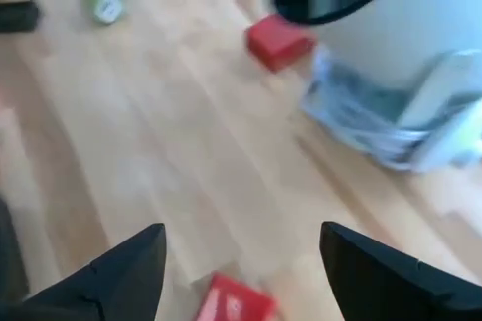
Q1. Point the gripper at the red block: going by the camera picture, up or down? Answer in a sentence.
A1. To aim directly at the red block, the end effector must shift, in its own camera frame, down.

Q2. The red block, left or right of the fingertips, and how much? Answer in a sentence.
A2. Measured sideways from the fingers, the position of the red block is 7 mm left.

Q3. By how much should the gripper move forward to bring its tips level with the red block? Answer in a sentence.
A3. The red block lies ahead of the gripper tips, along the gripper axis, by 59 mm.

